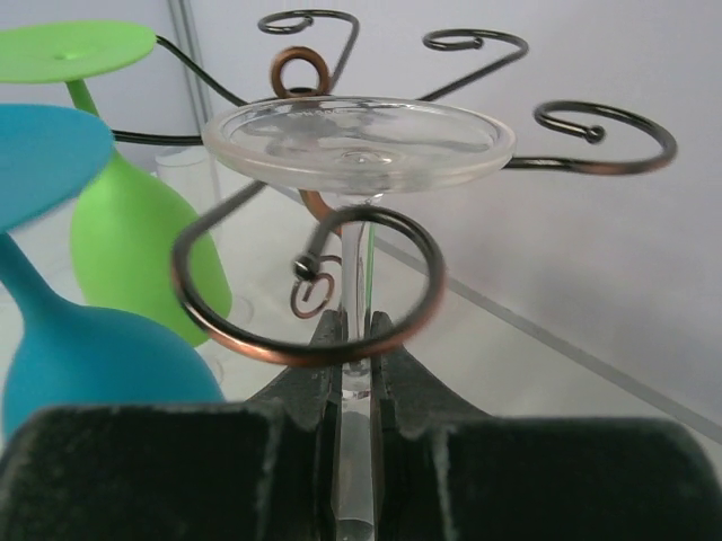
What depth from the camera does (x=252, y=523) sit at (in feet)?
0.121

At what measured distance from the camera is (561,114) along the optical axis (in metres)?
0.419

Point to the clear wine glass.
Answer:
(359, 138)

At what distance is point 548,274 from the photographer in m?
0.508

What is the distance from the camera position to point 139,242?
0.736 ft

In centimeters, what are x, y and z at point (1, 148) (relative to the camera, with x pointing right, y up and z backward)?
(-9.1, 3.1, -11.0)

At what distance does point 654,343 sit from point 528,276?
0.479ft

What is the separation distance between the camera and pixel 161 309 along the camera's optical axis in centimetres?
24.0

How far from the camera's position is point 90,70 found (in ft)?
0.531

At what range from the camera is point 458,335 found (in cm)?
52.4

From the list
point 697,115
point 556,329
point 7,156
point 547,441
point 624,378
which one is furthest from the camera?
point 556,329

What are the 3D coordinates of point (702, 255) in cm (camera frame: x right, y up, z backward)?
(29.9, 1.3, -38.7)

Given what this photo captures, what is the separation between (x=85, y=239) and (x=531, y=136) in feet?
1.325

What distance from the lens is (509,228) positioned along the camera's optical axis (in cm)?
51.7

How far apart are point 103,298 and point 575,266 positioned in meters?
0.445

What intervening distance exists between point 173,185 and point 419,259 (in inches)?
14.00

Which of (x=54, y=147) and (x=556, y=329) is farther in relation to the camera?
(x=556, y=329)

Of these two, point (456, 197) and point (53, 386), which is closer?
point (53, 386)
